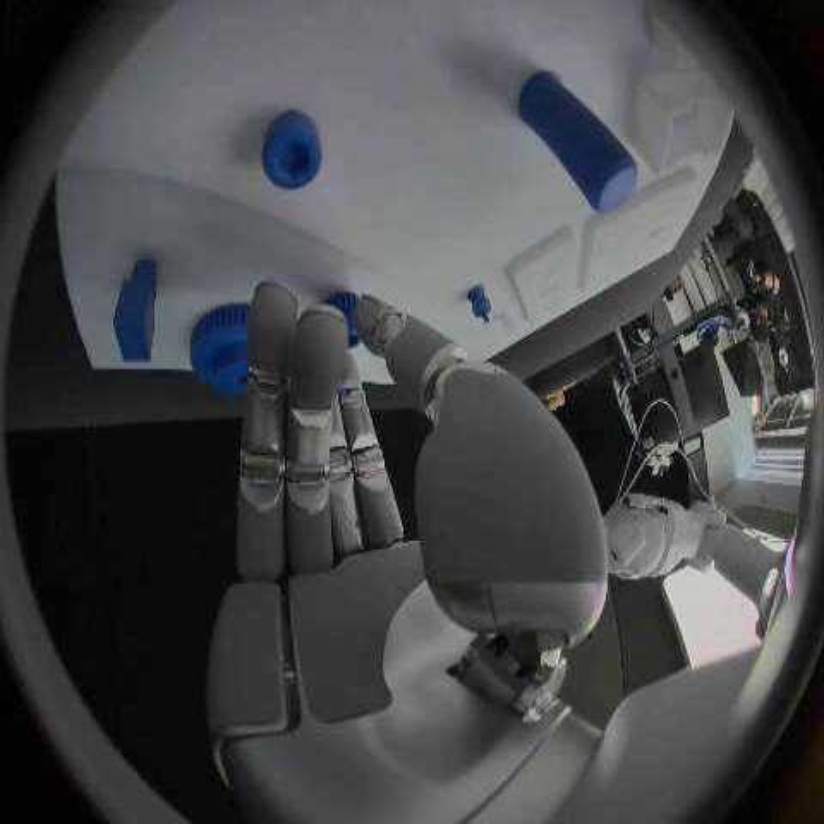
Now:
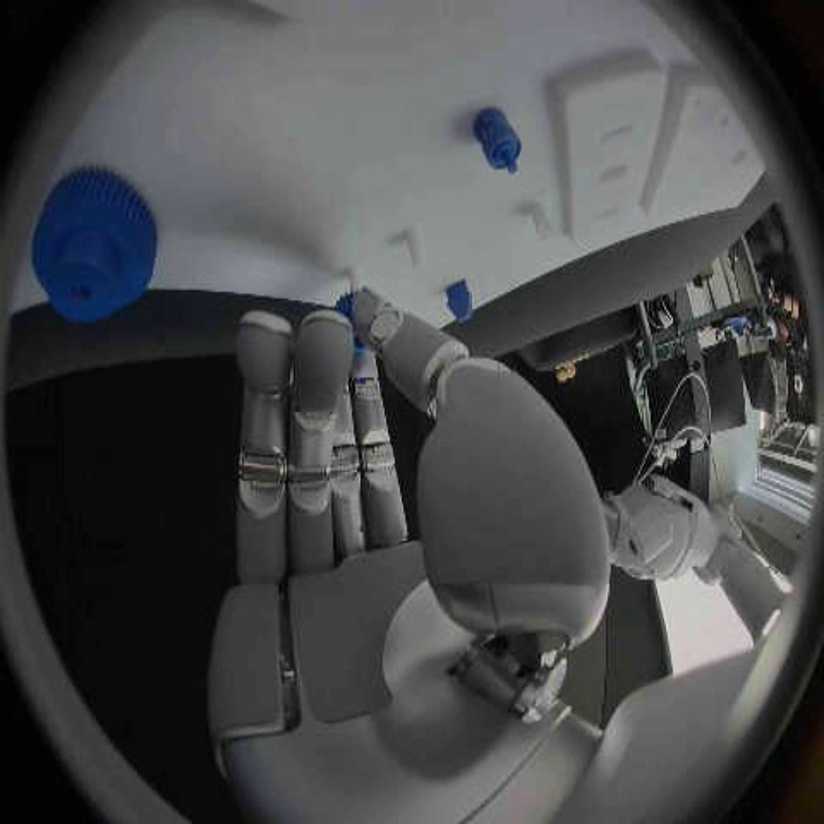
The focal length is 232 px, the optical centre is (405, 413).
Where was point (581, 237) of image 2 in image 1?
[541, 316]
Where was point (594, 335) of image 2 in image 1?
[577, 364]
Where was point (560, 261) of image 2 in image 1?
[529, 331]
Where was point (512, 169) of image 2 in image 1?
[490, 318]
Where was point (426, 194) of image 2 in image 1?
[442, 322]
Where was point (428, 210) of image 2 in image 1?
[442, 328]
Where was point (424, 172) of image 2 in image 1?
[443, 313]
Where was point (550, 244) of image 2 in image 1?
[519, 325]
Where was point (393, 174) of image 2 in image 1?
[427, 317]
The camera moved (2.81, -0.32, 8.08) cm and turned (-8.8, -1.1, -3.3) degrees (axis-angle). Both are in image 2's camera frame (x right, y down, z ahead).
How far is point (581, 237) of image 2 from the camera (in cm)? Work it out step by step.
Match in image 1: (541, 316)
Lens distortion: too large to triangulate
Depth ≈ 12.9 cm
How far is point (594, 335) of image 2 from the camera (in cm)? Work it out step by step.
Match in image 1: (577, 364)
Lens distortion: too large to triangulate
Depth ≈ 86.5 cm
